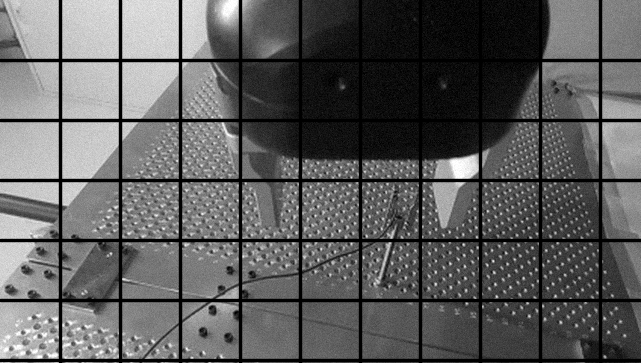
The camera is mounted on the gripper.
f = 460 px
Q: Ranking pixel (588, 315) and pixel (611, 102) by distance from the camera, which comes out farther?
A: pixel (611, 102)
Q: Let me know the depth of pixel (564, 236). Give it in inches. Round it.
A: 27
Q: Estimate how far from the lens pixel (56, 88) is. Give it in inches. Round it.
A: 76
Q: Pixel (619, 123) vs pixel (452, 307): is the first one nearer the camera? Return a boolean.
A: false
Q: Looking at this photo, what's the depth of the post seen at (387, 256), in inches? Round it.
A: 22
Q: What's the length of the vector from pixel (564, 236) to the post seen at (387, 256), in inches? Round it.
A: 12
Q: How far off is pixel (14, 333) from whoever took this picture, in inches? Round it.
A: 20
